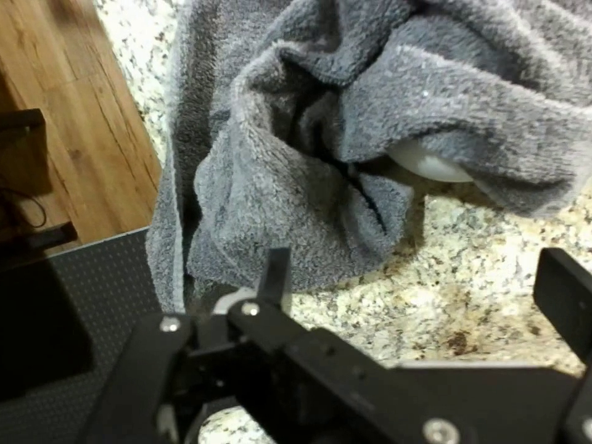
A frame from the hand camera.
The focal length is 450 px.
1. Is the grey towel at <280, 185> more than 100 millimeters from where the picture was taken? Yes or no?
yes
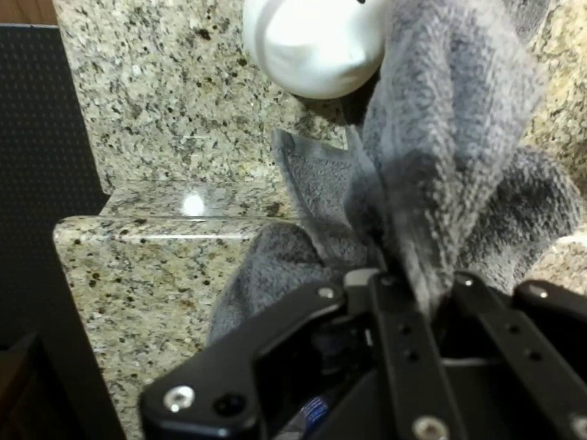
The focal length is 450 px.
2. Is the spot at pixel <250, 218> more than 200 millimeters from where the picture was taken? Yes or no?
yes
